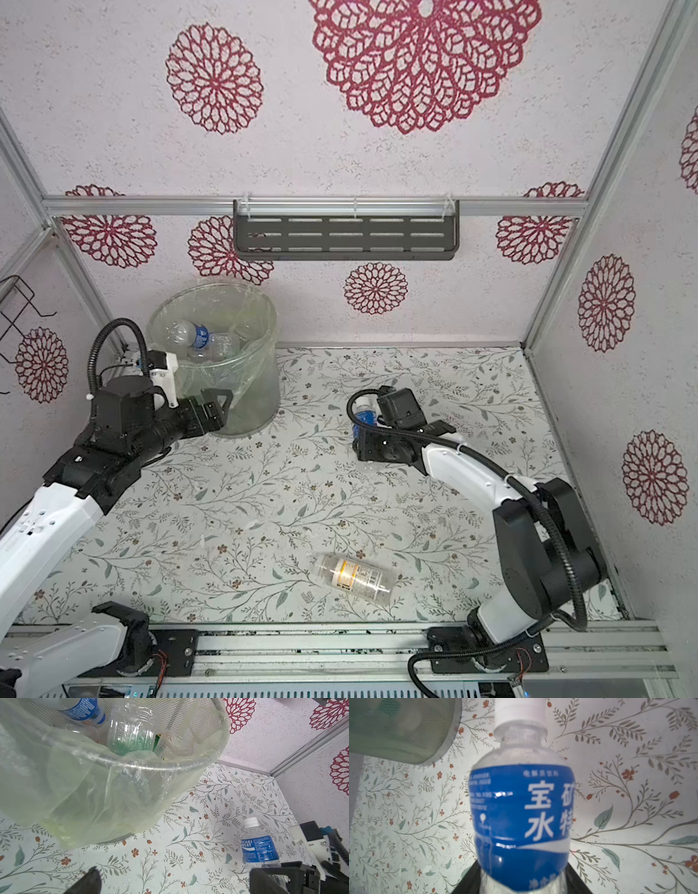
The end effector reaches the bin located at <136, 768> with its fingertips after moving 1 in to the left, 2 in up and 2 in forward.
